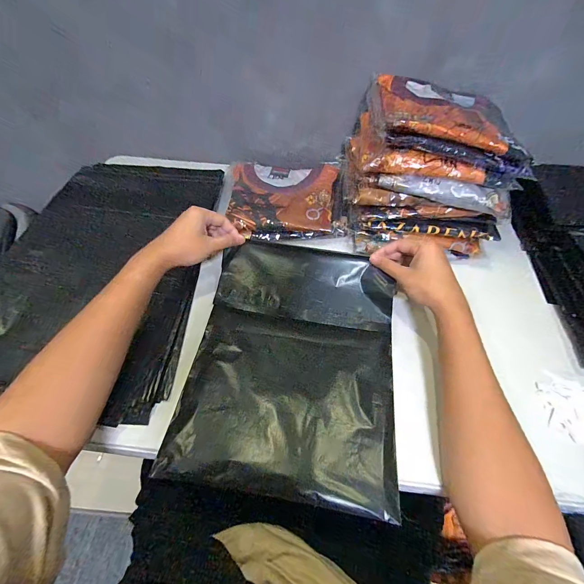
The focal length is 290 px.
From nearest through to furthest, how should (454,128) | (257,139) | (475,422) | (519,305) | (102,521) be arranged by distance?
(475,422) → (454,128) → (519,305) → (257,139) → (102,521)

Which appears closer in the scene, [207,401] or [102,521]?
[207,401]

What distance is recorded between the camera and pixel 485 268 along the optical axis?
0.525 meters

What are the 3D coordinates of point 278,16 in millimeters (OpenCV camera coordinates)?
(-22, -460, 492)

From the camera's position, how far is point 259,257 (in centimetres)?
49.2

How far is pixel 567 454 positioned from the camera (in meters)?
0.367

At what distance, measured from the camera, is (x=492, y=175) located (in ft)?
1.437

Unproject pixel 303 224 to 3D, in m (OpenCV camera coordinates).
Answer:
(0.020, -0.125, 0.542)

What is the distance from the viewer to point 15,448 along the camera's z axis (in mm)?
260

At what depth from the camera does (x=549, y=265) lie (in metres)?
0.509

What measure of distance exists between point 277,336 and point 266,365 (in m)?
0.049

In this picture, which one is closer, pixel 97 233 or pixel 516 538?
pixel 516 538

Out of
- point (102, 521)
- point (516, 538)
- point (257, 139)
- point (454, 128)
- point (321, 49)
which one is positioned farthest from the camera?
point (102, 521)

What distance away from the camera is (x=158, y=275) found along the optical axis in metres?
0.404

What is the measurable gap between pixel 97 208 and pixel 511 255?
794mm

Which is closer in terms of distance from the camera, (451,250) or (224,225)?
(224,225)

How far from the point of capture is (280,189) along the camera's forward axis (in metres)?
0.584

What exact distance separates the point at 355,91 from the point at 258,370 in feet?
1.893

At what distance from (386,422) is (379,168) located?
36.2cm

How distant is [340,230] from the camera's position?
55.1 cm

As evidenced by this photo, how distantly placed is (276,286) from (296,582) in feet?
1.271

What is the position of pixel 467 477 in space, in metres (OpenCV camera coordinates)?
(0.182, 0.193, 0.306)

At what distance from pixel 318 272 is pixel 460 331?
0.728 ft
